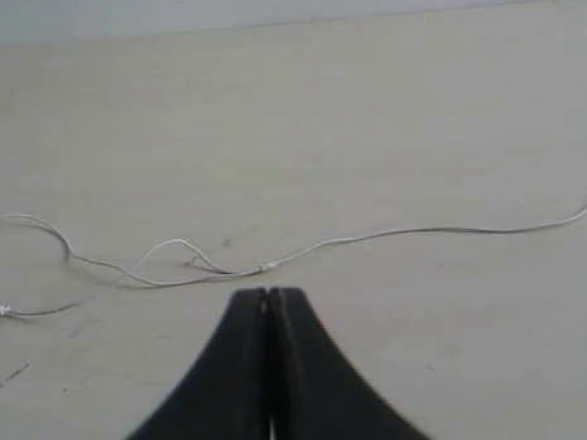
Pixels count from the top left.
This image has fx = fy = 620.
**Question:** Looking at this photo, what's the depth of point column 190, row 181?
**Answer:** Roughly 17.3 inches from the viewpoint.

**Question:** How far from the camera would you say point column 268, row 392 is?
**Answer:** Approximately 3.9 inches.

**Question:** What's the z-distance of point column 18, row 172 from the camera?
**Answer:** Its depth is about 17.7 inches.

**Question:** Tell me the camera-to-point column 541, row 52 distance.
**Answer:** The camera is 22.9 inches from point column 541, row 52.

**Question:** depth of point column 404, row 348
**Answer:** Somewhere near 12.9 inches.

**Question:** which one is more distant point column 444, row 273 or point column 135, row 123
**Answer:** Point column 135, row 123, it's more distant.

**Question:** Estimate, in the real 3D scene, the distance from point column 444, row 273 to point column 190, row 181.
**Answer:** It's about 7.3 inches.

